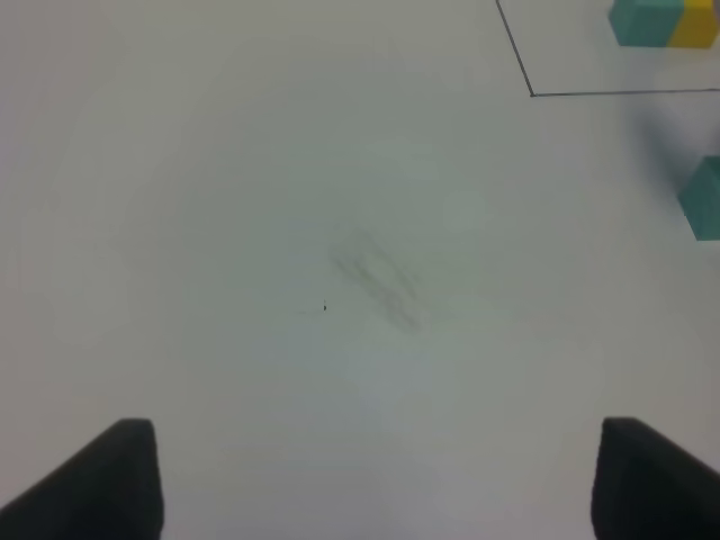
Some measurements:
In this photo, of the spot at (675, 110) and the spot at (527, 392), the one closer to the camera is the spot at (527, 392).
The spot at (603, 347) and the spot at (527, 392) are 57mm apart.
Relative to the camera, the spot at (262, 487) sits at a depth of 343mm.
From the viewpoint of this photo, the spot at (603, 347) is 400mm away.
